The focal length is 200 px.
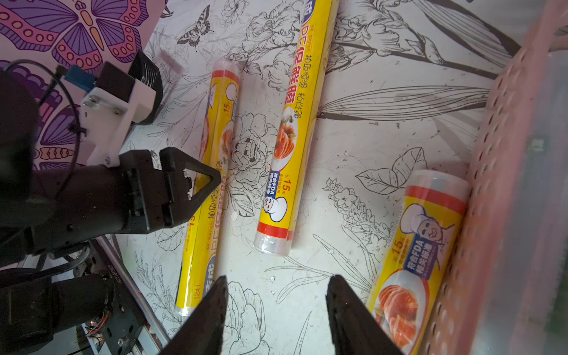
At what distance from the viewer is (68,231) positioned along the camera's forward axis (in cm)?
12.6

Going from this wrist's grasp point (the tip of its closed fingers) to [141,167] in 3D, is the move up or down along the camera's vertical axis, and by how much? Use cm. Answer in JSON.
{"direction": "up", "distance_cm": 5.5}

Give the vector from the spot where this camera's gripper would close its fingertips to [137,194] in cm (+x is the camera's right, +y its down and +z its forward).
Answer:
(-10.7, -3.6, 5.5)

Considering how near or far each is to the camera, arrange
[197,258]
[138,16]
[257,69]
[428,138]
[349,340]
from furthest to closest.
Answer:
[138,16] > [257,69] > [197,258] > [428,138] > [349,340]

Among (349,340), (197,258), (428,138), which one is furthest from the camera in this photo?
(197,258)

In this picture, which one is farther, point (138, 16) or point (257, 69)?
point (138, 16)

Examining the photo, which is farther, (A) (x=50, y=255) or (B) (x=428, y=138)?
(B) (x=428, y=138)

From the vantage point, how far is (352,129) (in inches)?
8.99

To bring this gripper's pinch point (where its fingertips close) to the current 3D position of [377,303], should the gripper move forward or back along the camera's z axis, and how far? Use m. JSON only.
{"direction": "forward", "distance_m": 0.068}

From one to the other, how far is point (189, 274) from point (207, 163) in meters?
0.128

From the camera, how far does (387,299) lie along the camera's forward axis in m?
0.157

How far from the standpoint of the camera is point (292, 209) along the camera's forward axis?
0.686 feet

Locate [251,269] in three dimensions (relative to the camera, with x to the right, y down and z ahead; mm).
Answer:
(-34, 110, 246)

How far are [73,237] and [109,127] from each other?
7.9 centimetres

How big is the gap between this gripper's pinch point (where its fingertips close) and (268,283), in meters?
0.156

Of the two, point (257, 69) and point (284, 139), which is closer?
point (284, 139)

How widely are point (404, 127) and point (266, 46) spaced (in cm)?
22.2

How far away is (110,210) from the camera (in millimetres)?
141

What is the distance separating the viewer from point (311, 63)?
8.77 inches

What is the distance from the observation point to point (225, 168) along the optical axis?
0.869ft

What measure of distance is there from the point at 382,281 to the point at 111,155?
0.760 feet

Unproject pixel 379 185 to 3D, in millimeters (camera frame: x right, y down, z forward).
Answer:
(104, 11, 206)

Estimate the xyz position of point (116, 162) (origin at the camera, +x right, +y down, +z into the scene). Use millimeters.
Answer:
(-121, -8, 149)

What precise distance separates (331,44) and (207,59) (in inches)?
8.61

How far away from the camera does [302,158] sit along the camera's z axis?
21.4 cm

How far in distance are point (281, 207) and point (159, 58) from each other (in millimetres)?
409

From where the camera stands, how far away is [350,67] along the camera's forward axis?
0.797 ft
